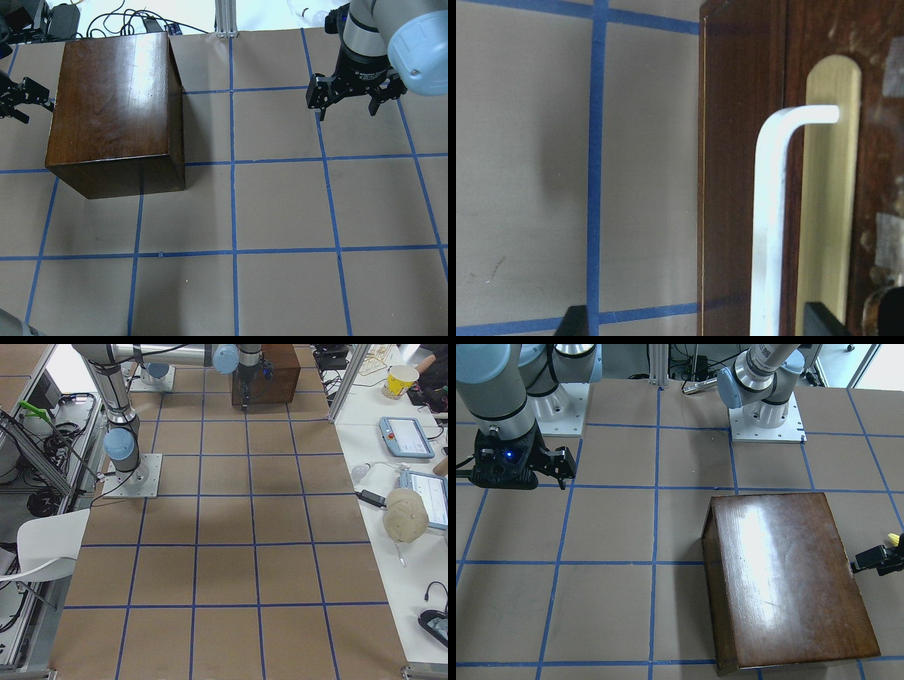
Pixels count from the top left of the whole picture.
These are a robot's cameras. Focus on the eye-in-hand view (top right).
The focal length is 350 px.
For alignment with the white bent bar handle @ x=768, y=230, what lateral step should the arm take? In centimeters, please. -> 3.1 centimeters to the right.
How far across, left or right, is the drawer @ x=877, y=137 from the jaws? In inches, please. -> 2.6 inches to the right.
